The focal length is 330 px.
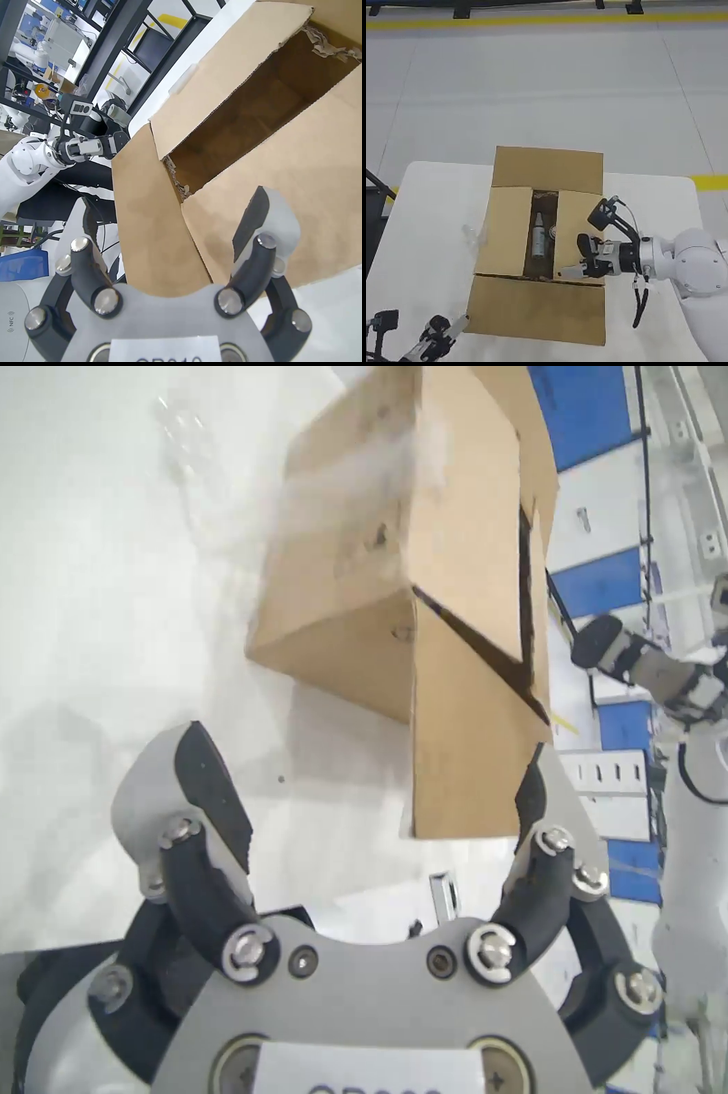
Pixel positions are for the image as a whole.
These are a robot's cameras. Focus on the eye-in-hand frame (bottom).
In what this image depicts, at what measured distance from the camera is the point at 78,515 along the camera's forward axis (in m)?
0.19

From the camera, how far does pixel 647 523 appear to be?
2897 mm

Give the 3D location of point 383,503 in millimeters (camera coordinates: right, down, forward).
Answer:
(11, -136, 195)

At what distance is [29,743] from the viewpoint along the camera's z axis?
0.17 meters

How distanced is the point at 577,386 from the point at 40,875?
10.510ft

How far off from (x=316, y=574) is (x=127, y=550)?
0.12m

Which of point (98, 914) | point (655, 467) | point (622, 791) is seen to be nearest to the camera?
point (98, 914)

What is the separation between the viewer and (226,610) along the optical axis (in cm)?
26.1

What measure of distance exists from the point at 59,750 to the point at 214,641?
0.12m

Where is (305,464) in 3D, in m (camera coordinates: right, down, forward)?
(-0.051, -0.231, 0.278)

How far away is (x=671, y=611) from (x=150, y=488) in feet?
25.08

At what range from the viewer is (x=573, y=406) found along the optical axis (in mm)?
1968

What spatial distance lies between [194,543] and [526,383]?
0.39 meters

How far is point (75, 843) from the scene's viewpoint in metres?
0.18

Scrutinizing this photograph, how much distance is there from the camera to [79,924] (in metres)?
0.17

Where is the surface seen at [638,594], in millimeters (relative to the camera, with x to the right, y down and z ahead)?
(3631, -1812, 4082)

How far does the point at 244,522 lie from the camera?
0.908ft

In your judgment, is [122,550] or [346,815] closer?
[122,550]

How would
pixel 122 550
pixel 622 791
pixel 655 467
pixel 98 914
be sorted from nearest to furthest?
pixel 98 914 → pixel 122 550 → pixel 622 791 → pixel 655 467

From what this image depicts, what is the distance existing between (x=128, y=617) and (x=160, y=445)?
136 millimetres

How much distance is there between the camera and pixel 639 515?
2.82 meters

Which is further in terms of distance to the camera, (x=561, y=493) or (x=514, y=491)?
(x=561, y=493)
